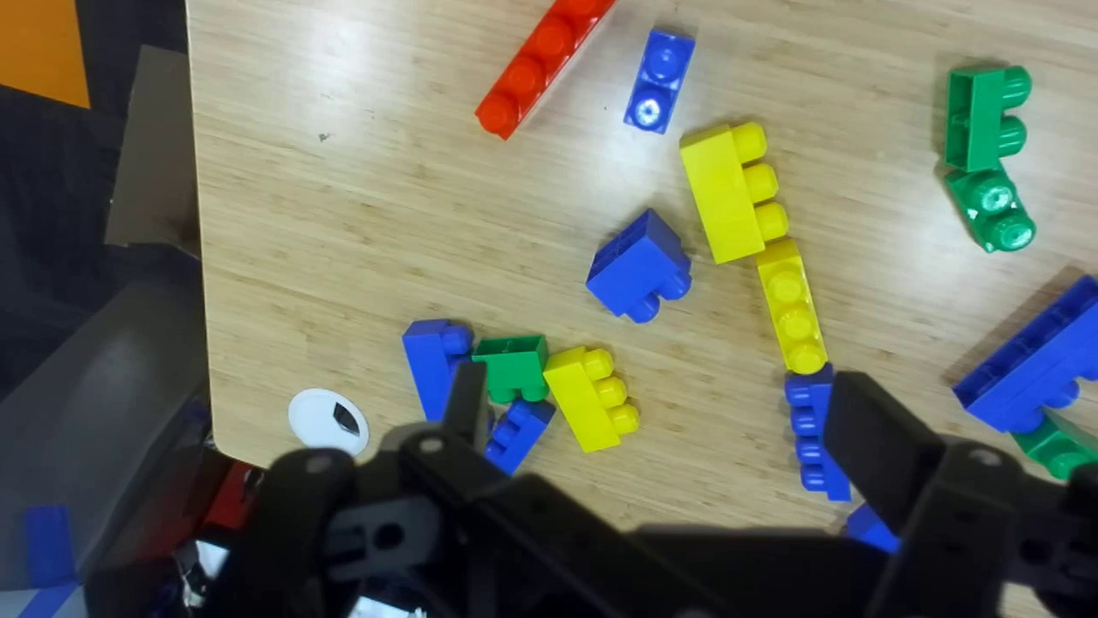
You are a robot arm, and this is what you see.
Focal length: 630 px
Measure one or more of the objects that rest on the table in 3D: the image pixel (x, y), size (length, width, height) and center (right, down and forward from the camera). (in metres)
- green toy block: [978, 133]; [0.063, 0.043, 0.032]; [0.291, -0.129, 0.420] m
- green toy block: [990, 206]; [0.060, 0.033, 0.038]; [0.307, -0.074, 0.441] m
- blue toy block: [645, 263]; [0.069, 0.064, 0.066]; [0.076, -0.038, 0.502] m
- yellow toy block: [580, 380]; [0.103, 0.061, 0.030]; [0.044, 0.078, 0.593] m

